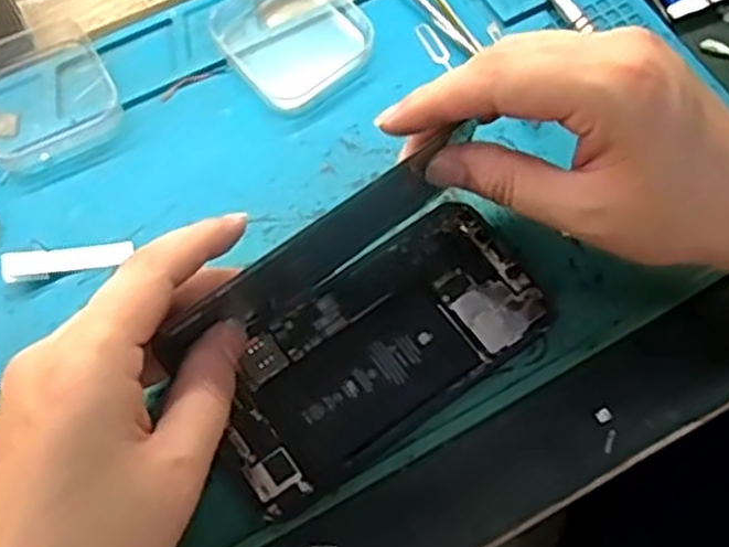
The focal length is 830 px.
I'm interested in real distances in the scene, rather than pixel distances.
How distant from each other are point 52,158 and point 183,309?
12.2 centimetres

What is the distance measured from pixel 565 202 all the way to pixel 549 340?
72 mm

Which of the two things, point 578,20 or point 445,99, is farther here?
point 578,20

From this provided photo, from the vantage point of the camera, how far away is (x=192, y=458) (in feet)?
0.847

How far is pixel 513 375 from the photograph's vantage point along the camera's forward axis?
33.4cm

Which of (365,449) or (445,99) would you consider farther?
(365,449)

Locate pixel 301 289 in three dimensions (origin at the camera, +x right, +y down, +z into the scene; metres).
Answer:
(-0.026, 0.007, 0.346)

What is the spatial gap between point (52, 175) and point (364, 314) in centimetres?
15.4

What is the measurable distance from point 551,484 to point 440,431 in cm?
4.8

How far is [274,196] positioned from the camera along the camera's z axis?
0.370 metres

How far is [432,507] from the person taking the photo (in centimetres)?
31.8

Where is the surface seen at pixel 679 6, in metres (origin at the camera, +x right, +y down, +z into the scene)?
(0.154, -0.130, 0.404)

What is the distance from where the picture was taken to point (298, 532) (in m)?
0.313

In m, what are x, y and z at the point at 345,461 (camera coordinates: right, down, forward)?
(-0.007, 0.073, 0.318)

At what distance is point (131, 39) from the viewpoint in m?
0.402

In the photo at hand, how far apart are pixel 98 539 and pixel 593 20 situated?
325mm

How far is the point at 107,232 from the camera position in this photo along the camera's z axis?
36.2 centimetres

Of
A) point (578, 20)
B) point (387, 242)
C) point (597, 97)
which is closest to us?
point (597, 97)

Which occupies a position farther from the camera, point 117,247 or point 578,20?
point 578,20

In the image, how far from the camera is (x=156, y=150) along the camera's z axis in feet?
1.241

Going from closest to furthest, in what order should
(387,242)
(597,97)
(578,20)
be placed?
1. (597,97)
2. (387,242)
3. (578,20)

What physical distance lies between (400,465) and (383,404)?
25 millimetres

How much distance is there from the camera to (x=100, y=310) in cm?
25.3
